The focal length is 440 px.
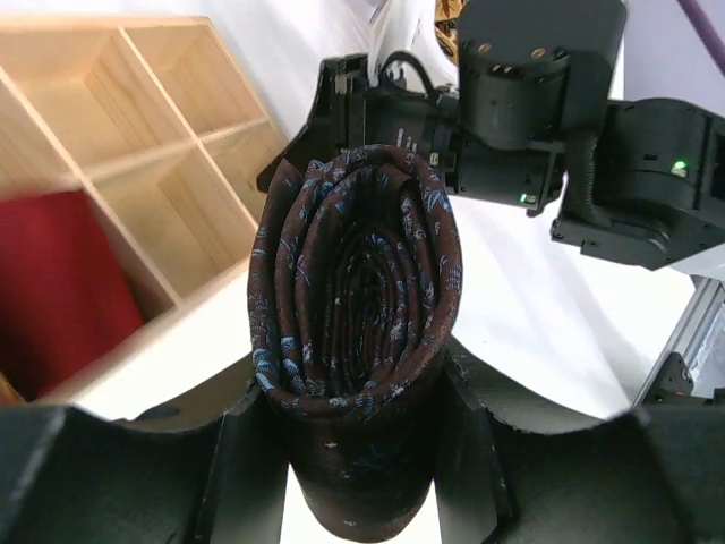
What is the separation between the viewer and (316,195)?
0.116 metres

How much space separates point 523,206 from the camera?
246mm

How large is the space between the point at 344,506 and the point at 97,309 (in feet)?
0.537

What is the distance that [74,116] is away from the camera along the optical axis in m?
0.268

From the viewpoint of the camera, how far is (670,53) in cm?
60.9

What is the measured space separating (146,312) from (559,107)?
0.735ft

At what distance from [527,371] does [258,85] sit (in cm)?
40.0

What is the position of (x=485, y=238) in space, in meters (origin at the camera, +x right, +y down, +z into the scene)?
(0.129, -0.040, 0.480)

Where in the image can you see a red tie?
(57, 283)

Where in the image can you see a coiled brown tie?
(357,295)

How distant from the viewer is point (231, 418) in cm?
7.2

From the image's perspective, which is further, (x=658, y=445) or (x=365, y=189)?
(x=365, y=189)

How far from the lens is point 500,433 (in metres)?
0.064

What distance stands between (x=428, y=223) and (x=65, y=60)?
0.269 metres

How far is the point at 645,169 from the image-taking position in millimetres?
215

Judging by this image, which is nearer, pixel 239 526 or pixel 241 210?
pixel 239 526

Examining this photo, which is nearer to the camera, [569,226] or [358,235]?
[358,235]

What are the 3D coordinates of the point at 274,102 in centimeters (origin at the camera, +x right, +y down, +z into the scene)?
(-7.7, -14.5, 36.9)

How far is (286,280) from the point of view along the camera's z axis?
0.355 feet
